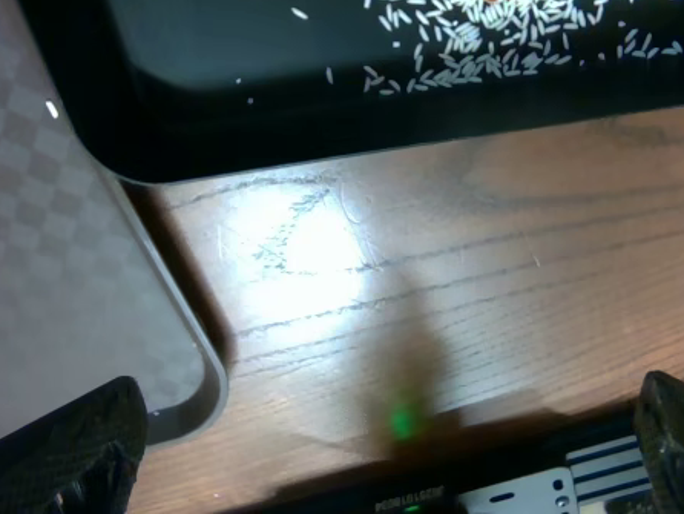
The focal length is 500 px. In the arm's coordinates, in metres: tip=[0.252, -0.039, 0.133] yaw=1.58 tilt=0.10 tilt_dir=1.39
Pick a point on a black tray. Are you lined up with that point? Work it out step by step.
Black tray: at (155, 29)
Where the gripper would land: (349, 172)
Offset right in the image ≈ -0.073 m
Offset up in the image ≈ 0.062 m
Image right, in the arm's axes = (cos(yaw), sin(yaw)) = (cos(1.58), sin(1.58)) = (-0.009, 1.000)
Image up, in the arm's axes = (-sin(yaw), cos(yaw)) = (-1.000, -0.009)
Move = offset right × image right + offset up × image up = -0.073 × (-0.009, 1.000) + 0.062 × (-1.000, -0.009) = (-0.061, -0.074) m
Target = tip + move = (0.252, -0.039) + (-0.061, -0.074) = (0.191, -0.113) m
Length of the move = √((-0.061)² + (-0.074)²) = 0.096 m
Lined up (within 0.02 m)? 0.096 ≥ 0.02, so no
